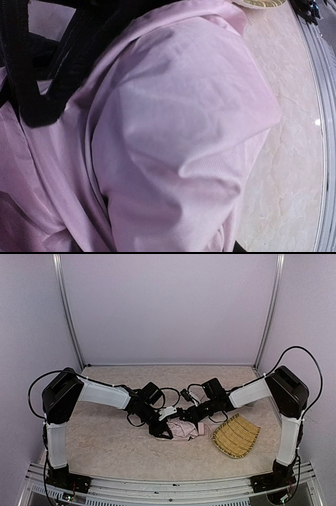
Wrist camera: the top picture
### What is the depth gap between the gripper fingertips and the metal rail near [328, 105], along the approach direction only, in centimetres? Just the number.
12

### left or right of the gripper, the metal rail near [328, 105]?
right

